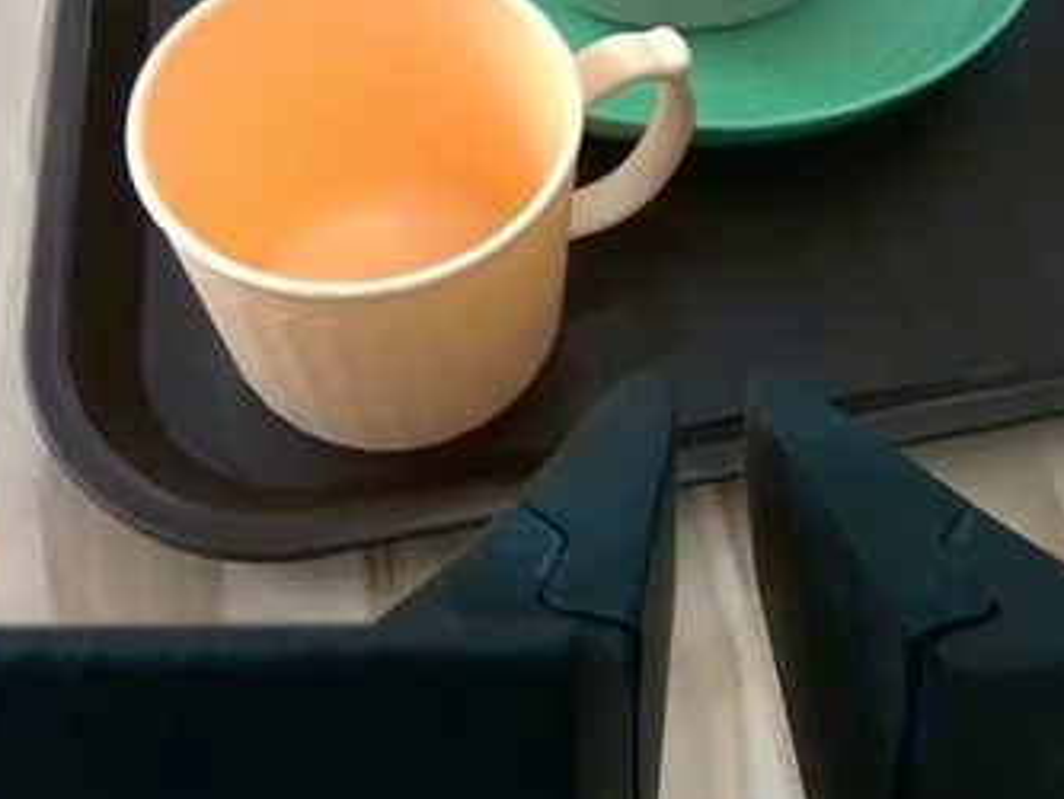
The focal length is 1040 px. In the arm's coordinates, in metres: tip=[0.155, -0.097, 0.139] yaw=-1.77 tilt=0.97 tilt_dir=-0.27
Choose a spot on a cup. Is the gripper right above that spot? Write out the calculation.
Cup: pixel (365, 190)
Going straight down, the gripper lands at: (608, 716)
Error right in the picture ≈ -0.066 m
Error up in the picture ≈ 0.115 m
Picture right, in the arm's axes = (cos(yaw), sin(yaw)) = (cos(-1.77), sin(-1.77)) = (-0.198, -0.980)
Picture up, in the arm's axes = (-sin(yaw), cos(yaw)) = (0.980, -0.198)
Move = error right · picture right + error up · picture up = -0.066 · (-0.198, -0.980) + 0.115 · (0.980, -0.198) = (0.126, 0.042) m
New position = tip + move = (0.155, -0.097) + (0.126, 0.042) = (0.281, -0.055) m
Length of the move = √(0.126² + 0.042²) = 0.133 m
Lined up (within 0.02 m)? 0.133 ≥ 0.02, so no
